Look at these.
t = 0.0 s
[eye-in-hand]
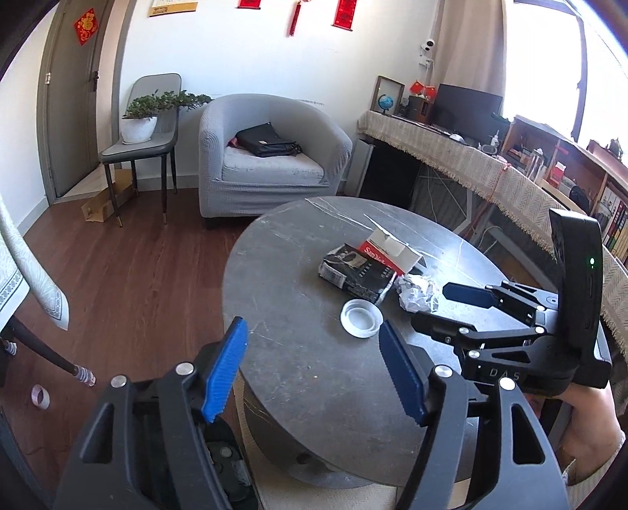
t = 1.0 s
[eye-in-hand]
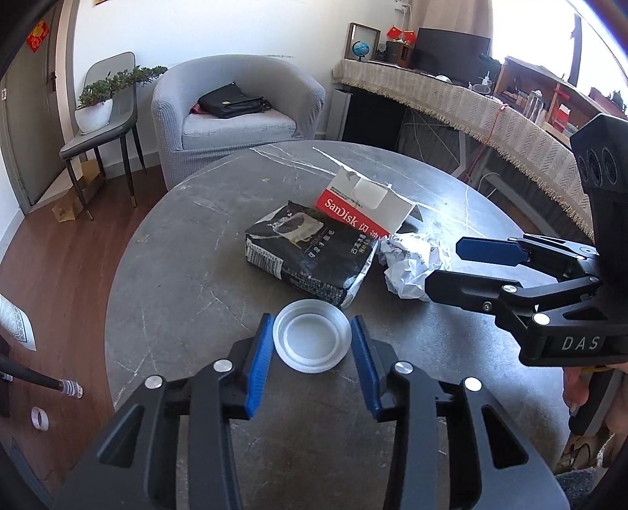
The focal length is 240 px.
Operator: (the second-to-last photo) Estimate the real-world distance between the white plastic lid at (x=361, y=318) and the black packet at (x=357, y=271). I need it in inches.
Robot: It's about 2.1 inches.
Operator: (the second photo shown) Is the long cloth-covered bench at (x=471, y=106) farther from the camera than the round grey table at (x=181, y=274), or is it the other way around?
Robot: That would be the long cloth-covered bench.
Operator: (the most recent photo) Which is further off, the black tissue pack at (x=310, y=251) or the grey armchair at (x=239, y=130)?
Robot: Farther: the grey armchair
